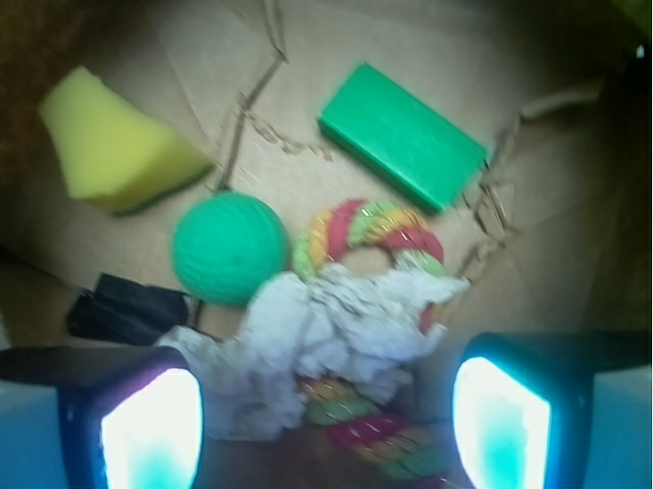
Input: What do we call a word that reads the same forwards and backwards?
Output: It is called a palindrome.
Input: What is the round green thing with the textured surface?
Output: A green ball.
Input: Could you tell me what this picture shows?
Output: A gripper's two brightly lit fingers are over a creased brown surface holding a green ball, a green block, a yellow sponge-like piece, a colourful twisted rope, a crumpled whitish item and a small black item.
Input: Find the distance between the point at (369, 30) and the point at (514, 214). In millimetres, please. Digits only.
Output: 98
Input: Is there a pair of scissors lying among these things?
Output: No, there are no scissors in view.
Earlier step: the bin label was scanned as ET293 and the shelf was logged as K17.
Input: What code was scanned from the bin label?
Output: The bin label was scanned as ET293.
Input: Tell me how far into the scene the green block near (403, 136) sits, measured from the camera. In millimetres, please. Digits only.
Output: 125
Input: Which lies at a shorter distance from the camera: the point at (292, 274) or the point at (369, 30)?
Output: point at (292, 274)
